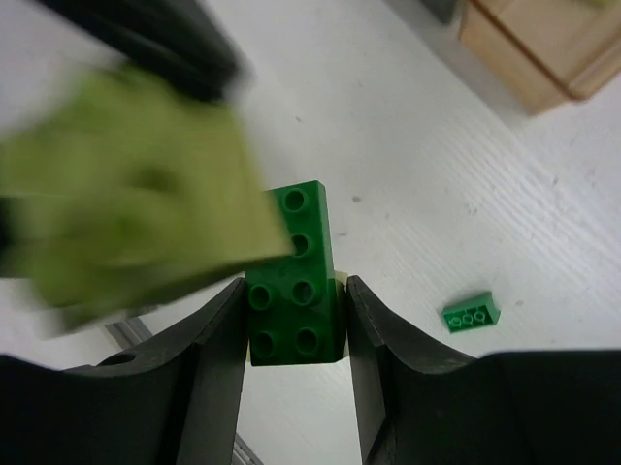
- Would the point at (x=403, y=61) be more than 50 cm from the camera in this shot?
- No
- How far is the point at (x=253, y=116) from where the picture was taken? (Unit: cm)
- Approximately 28.1 cm
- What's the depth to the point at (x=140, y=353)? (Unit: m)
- Approximately 0.078 m
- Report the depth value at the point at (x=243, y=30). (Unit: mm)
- Approximately 275 mm
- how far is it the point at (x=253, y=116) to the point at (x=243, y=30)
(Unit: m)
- Approximately 0.062 m
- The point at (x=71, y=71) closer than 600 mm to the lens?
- Yes
